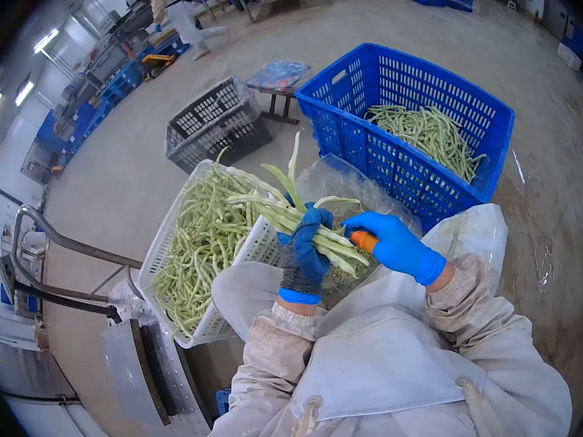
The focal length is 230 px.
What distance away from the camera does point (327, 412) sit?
0.155 metres

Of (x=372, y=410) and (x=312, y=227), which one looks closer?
(x=372, y=410)

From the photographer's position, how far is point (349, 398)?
16.4cm

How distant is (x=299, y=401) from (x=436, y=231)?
1.509 ft

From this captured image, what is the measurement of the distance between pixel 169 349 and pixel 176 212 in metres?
0.621

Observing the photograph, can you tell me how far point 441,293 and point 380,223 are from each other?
138 millimetres

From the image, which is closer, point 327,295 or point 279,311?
point 279,311

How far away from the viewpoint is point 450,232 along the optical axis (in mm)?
394

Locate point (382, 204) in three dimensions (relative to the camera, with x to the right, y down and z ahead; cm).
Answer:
(32.1, -5.3, 75.4)

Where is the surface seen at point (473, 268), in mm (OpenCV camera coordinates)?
(253, 67, 232)

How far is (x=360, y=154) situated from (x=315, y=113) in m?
0.221

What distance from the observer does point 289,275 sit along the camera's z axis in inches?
12.75

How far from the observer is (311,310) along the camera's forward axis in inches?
13.00

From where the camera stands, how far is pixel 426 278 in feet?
0.841

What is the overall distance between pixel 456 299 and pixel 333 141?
2.382ft

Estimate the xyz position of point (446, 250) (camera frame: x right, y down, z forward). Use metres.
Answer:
(0.321, 0.062, 0.383)

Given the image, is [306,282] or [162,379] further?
[162,379]

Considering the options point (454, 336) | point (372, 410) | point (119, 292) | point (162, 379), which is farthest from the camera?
point (119, 292)

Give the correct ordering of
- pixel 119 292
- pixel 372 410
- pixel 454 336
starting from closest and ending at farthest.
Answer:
pixel 372 410 < pixel 454 336 < pixel 119 292

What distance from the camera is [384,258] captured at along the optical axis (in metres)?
0.294

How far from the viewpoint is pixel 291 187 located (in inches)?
14.28

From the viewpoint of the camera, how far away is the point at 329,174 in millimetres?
799

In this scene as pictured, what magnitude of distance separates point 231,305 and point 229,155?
0.999 meters
